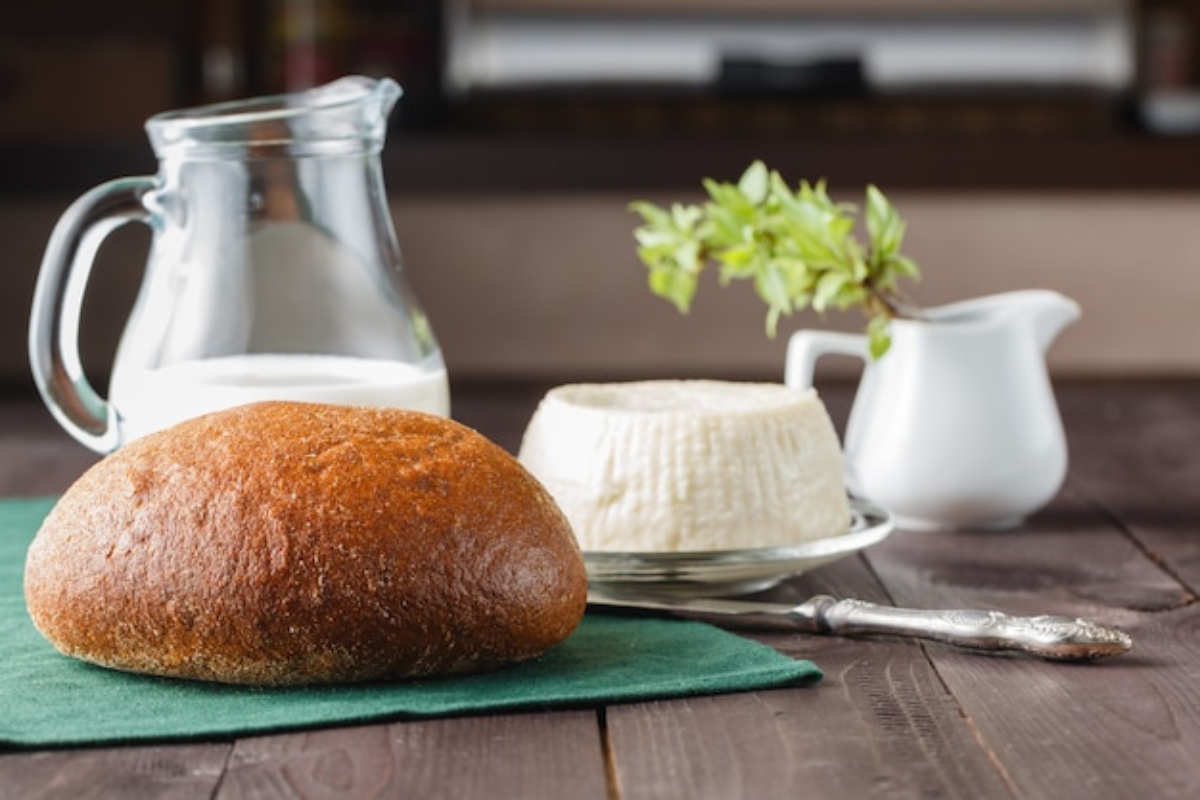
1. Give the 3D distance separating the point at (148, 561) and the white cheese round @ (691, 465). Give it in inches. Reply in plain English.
Around 9.5 in, point to point.
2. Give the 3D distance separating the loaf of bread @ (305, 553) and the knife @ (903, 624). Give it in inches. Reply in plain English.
Around 9.0 in, point to point.
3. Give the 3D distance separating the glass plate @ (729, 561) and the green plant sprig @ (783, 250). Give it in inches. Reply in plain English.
Around 8.6 in, point to point.
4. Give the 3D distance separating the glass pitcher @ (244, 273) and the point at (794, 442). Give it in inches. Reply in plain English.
Around 9.3 in, point to point.
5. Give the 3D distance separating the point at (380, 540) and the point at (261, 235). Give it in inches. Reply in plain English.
Around 9.1 in, point to point.
